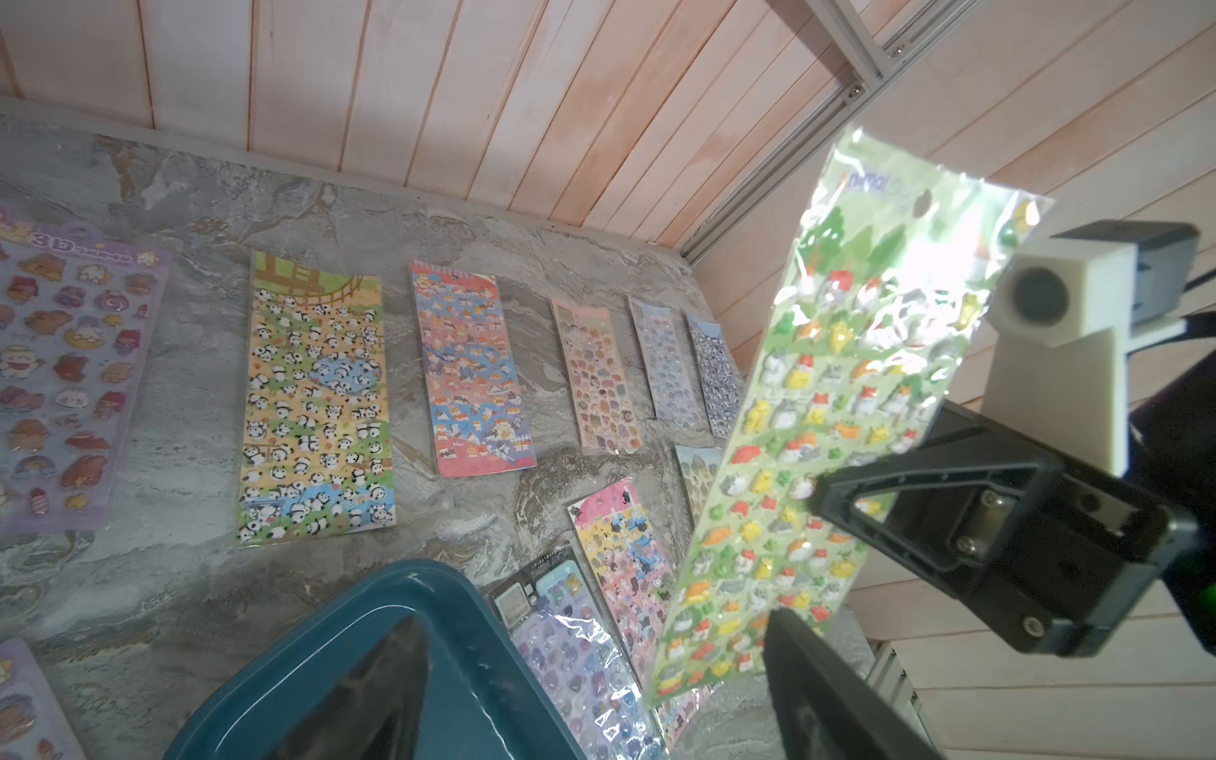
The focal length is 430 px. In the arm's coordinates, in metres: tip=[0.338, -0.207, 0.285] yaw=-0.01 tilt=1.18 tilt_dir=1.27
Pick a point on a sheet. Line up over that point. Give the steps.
Sheet: at (835, 420)
Going straight down, the gripper lands at: (360, 687)
Gap right in the picture: about 0.073 m
Gap up in the picture: about 0.059 m
Picture right, in the arm's axes = (cos(yaw), sin(yaw)) = (cos(-0.01), sin(-0.01)) = (1.000, -0.010)
Picture up, in the arm's axes = (-sin(yaw), cos(yaw)) = (0.010, 1.000)
Move = gap right * picture right + gap up * picture up = 0.073 * (1.000, -0.010) + 0.059 * (0.010, 1.000) = (0.074, 0.058) m
Target = tip + move = (0.338, -0.207) + (0.074, 0.058) = (0.412, -0.149) m
Length of the move = sqrt(0.074^2 + 0.058^2) = 0.094 m
Already lined up (within 0.02 m)? 0.094 >= 0.02, so no
